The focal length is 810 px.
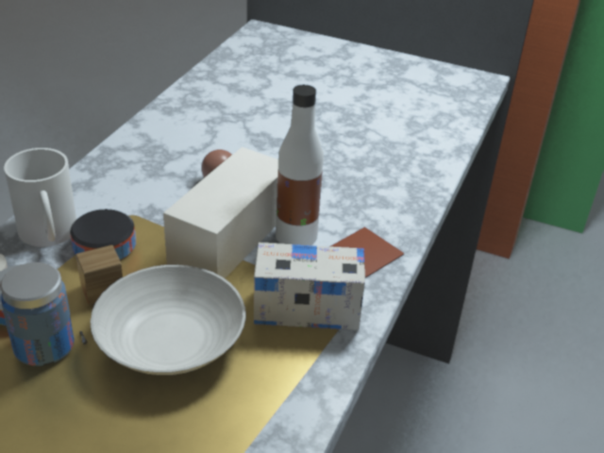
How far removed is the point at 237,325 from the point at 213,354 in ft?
0.15

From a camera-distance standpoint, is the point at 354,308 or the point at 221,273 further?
the point at 221,273

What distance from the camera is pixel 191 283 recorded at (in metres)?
1.02

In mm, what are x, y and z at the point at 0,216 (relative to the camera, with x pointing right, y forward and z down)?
(-914, 2454, -30)

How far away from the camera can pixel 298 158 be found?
1.04 metres

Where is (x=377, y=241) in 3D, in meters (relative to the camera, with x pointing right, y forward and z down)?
(0.106, 1.140, 0.021)

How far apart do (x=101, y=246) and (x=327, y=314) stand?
312 mm

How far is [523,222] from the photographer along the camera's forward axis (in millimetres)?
2556

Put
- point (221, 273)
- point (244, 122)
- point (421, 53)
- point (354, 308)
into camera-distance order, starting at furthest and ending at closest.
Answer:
point (421, 53) → point (244, 122) → point (221, 273) → point (354, 308)

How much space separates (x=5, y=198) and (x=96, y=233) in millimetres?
1596

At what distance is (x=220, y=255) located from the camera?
1031mm

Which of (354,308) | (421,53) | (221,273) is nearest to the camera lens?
(354,308)

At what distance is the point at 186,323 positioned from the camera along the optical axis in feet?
3.26

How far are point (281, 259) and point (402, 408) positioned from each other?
3.512ft

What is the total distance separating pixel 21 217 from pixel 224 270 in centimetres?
28.2

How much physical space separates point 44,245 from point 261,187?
0.31m

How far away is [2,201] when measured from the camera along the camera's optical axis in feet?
8.25

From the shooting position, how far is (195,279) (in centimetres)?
101.7

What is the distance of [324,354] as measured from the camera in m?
0.97

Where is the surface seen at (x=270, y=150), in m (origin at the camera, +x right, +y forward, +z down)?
(-0.052, 1.321, -0.124)

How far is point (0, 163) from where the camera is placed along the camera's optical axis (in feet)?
8.78
